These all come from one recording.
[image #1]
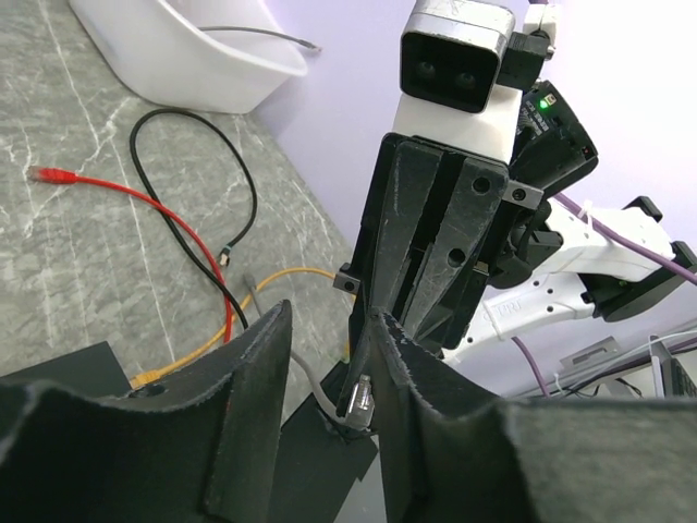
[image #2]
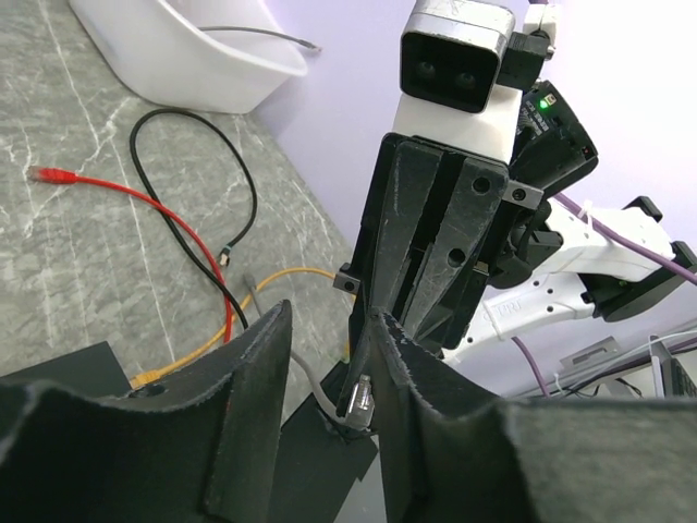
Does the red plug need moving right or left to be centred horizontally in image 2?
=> Right
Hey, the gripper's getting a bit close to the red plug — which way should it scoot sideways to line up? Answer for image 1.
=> Left
